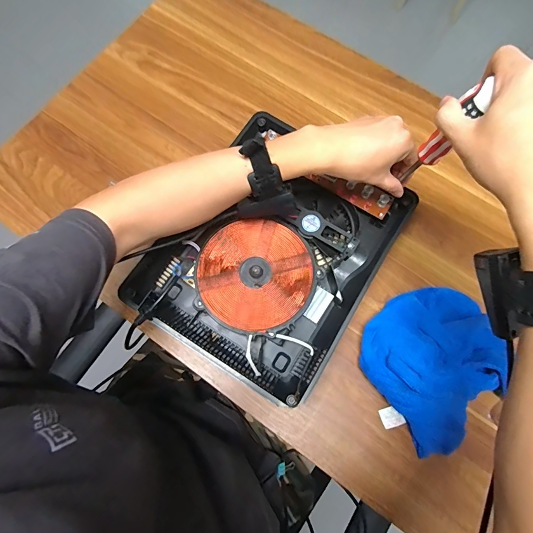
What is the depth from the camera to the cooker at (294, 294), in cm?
49.3
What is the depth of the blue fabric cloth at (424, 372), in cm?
45.1
